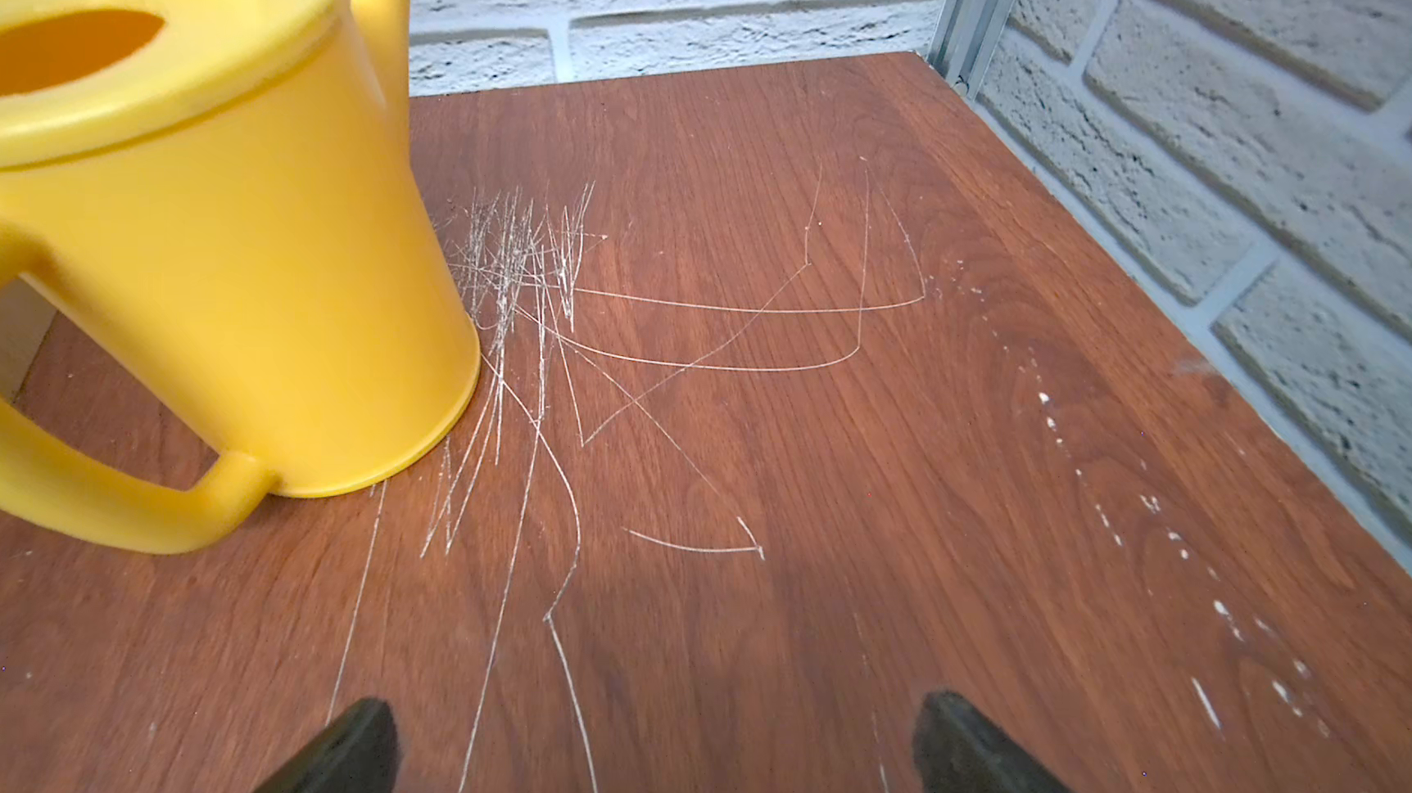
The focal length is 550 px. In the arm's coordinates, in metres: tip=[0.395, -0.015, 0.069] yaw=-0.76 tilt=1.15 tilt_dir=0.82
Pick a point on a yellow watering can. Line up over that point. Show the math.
Yellow watering can: pixel (156, 101)
Going straight down, the gripper lands at: (671, 785)
Gap right in the picture ≈ -0.093 m
Gap up in the picture ≈ 0.084 m
Picture right, in the arm's axes = (cos(yaw), sin(yaw)) = (cos(-0.76), sin(-0.76)) = (0.725, -0.689)
Picture up, in the arm's axes = (-sin(yaw), cos(yaw)) = (0.689, 0.725)
Move = gap right × picture right + gap up × picture up = -0.093 × (0.725, -0.689) + 0.084 × (0.689, 0.725) = (-0.010, 0.125) m
Target = tip + move = (0.395, -0.015) + (-0.010, 0.125) = (0.385, 0.110) m
Length of the move = √((-0.010)² + 0.125²) = 0.125 m
Lined up before moving (within 0.02 m)? 0.125 ≥ 0.02, so no
